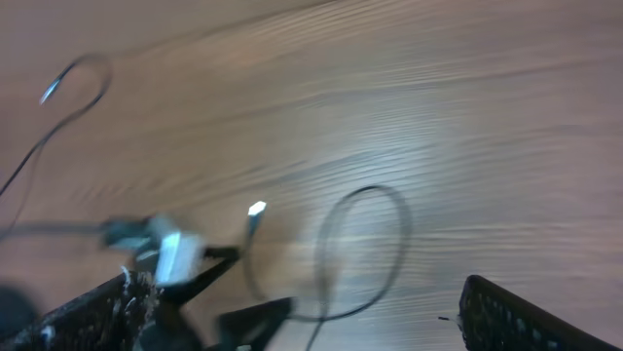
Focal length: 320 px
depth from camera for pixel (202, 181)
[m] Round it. 0.51
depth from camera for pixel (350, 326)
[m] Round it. 0.43
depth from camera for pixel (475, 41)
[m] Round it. 0.45
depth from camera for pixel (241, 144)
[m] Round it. 0.51
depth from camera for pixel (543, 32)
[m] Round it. 0.43
